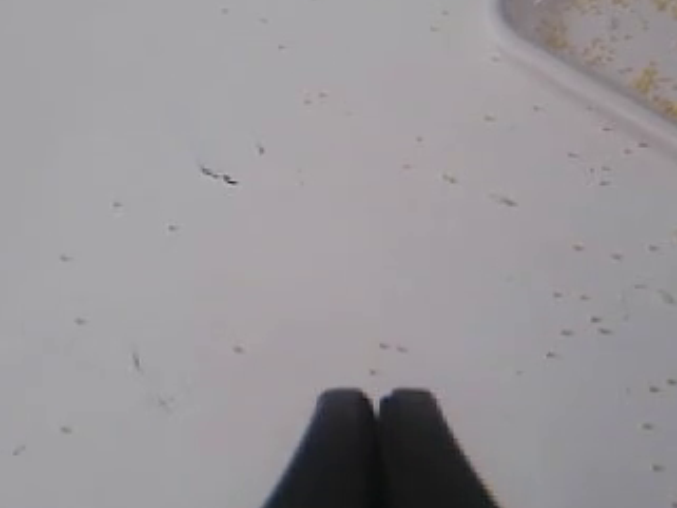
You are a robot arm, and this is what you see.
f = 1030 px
Q1. Is pixel (133, 325) less than 200 millimetres from the camera?
A1. no

Q2. I want to know how far pixel (85, 41) is from pixel (410, 138).
A2. 128 millimetres

Q3. Could you estimate how far pixel (308, 106) is from the camera?
A3. 340 millimetres

Q4. Check whether pixel (410, 138) lies at a greater depth than pixel (637, 420).
A4. yes

Q5. Which sits further from the lens, pixel (85, 41) or pixel (621, 393)?
A5. pixel (85, 41)

Q6. Less than 800 millimetres between the lens and pixel (640, 186)?
A6. yes

Q7. From pixel (637, 420), how far is pixel (133, 325)?
A7. 135 millimetres

